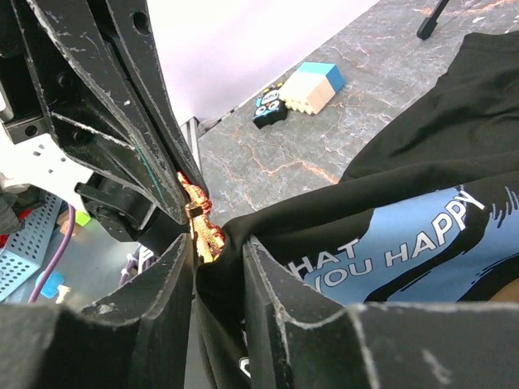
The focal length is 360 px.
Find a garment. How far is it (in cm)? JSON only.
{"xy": [450, 124], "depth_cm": 32.0}
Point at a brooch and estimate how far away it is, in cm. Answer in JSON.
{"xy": [201, 228], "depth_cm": 13.8}
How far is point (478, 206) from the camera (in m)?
0.166
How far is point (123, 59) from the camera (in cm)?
14.1
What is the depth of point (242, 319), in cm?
14.3
